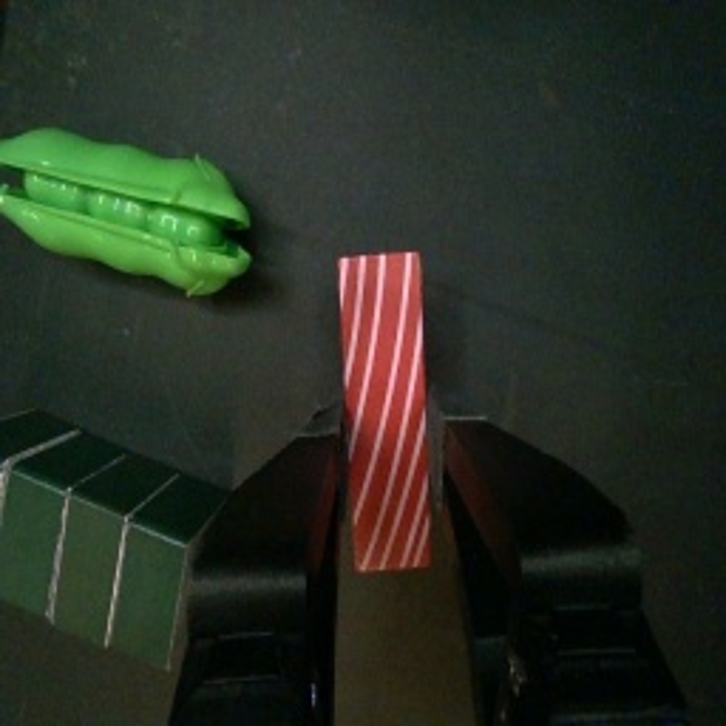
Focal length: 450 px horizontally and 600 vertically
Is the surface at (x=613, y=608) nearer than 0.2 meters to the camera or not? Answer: yes
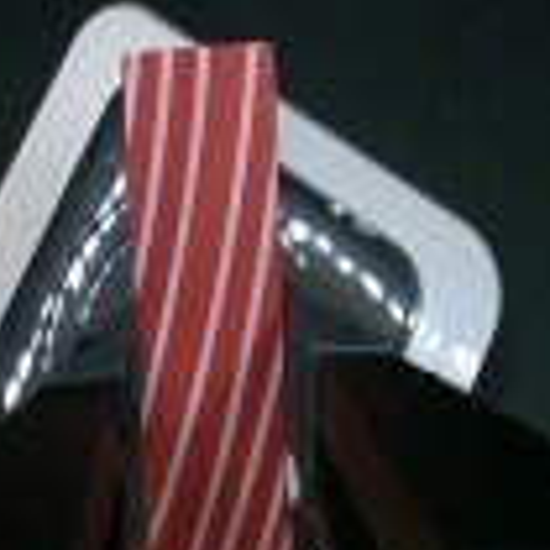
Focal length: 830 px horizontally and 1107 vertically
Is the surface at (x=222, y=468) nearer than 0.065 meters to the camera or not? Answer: no
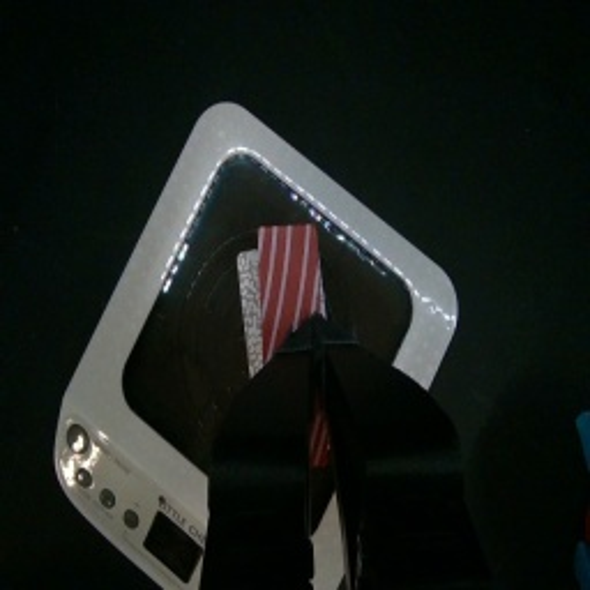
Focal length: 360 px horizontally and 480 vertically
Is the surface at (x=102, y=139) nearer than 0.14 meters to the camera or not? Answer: no
